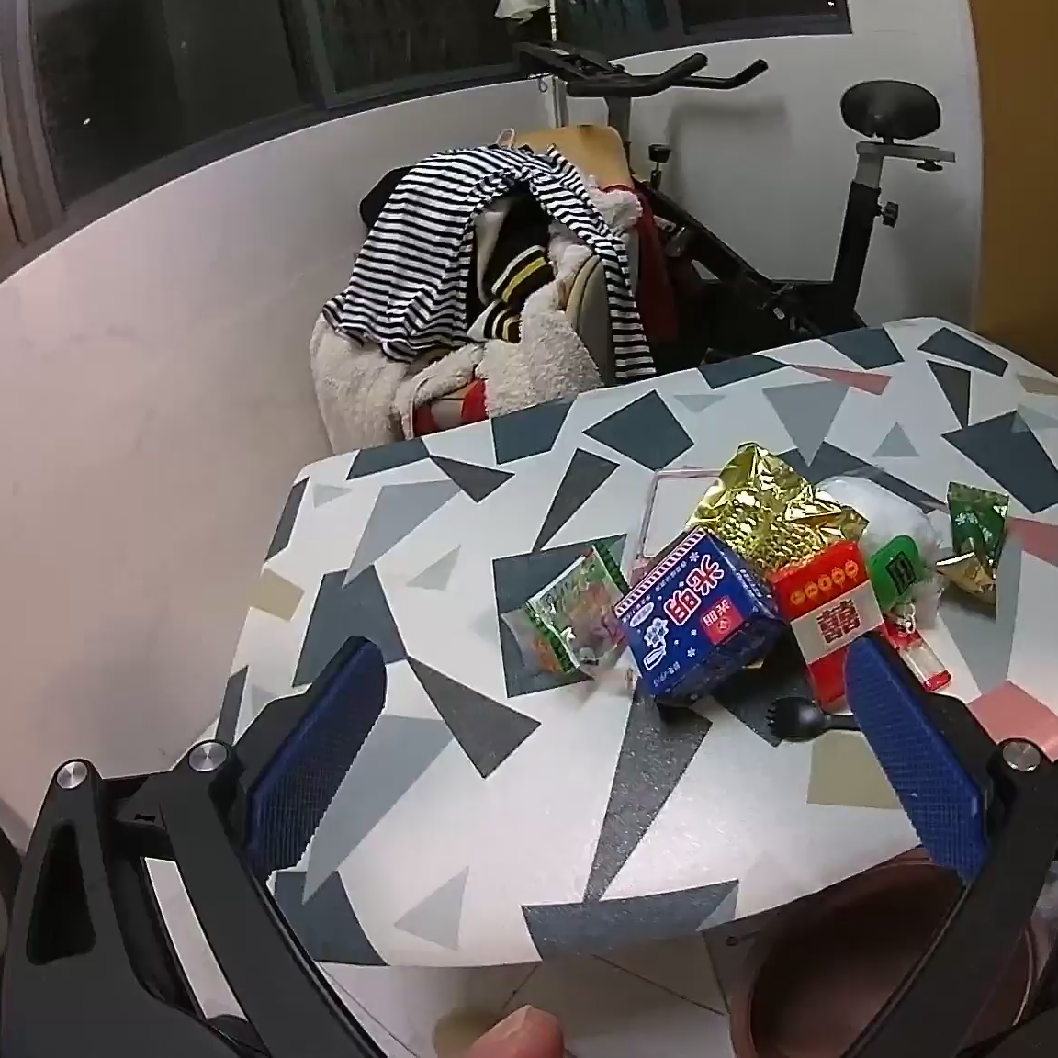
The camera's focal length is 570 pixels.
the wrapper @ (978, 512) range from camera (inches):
14.7
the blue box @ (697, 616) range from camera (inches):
12.6
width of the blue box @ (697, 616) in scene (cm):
8.9
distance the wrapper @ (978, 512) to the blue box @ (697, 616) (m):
0.248
